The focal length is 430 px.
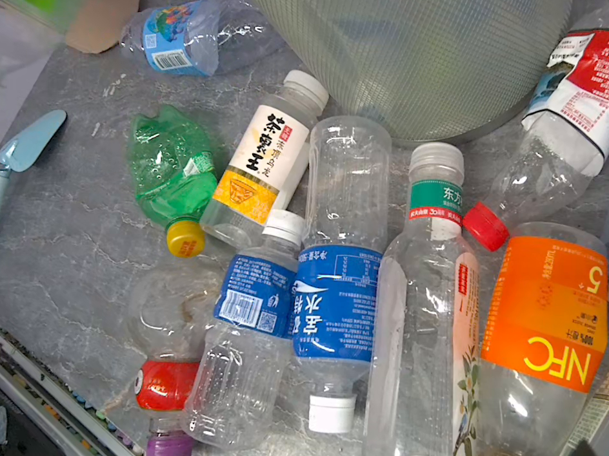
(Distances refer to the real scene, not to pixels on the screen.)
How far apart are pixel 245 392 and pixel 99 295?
243 mm

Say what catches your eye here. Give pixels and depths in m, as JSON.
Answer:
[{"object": "orange-label bottle", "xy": [546, 317], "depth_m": 0.226}]

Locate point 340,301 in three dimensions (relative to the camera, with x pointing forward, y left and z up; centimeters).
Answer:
(28.5, -2.6, -4.6)

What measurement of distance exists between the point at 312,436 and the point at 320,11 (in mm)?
273

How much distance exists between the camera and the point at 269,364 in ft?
1.042

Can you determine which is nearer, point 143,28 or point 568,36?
point 568,36

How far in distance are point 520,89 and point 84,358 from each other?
0.462 meters

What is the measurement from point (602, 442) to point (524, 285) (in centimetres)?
8.5

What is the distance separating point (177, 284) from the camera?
1.200 ft

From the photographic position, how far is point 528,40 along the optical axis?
0.261 meters

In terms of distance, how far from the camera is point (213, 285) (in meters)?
0.378

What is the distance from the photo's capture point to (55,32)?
28.7 centimetres

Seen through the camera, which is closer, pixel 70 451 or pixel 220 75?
pixel 70 451

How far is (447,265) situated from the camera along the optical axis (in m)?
0.264

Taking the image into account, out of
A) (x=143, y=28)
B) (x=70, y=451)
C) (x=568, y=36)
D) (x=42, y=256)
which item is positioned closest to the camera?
(x=568, y=36)

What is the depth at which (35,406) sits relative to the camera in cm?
48.3

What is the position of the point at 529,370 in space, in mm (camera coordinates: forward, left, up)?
(225, -127, -75)

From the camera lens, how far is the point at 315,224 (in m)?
0.318
